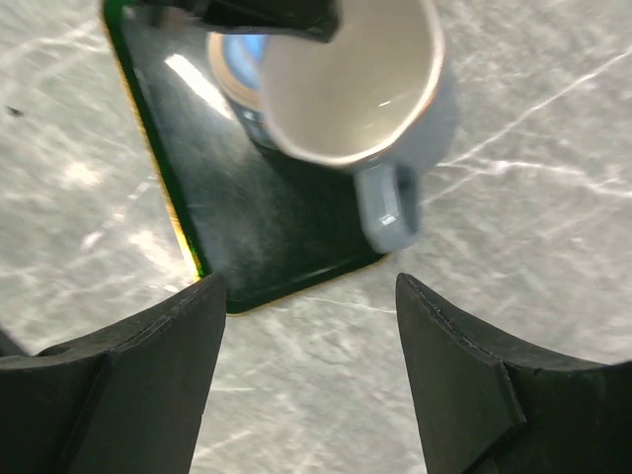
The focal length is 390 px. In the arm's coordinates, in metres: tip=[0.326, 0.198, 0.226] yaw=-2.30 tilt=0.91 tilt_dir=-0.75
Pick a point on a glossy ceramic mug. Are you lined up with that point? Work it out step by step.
Glossy ceramic mug: pixel (339, 104)
Going straight down, the gripper lands at: (314, 262)
Offset right in the image: about 0.013 m
Offset up in the image: about 0.081 m
Image right, in the arm's axes = (cos(yaw), sin(yaw)) = (cos(-2.30), sin(-2.30)) = (-0.666, -0.746)
Image up, in the arm's axes = (-sin(yaw), cos(yaw)) = (0.746, -0.666)
Move = offset right * image right + offset up * image up = 0.013 * (-0.666, -0.746) + 0.081 * (0.746, -0.666) = (0.052, -0.064) m
New position = tip + move = (0.326, 0.198) + (0.052, -0.064) = (0.378, 0.134) m
Length of the move = sqrt(0.052^2 + (-0.064)^2) = 0.082 m
Lined up (within 0.02 m)? 0.082 >= 0.02, so no
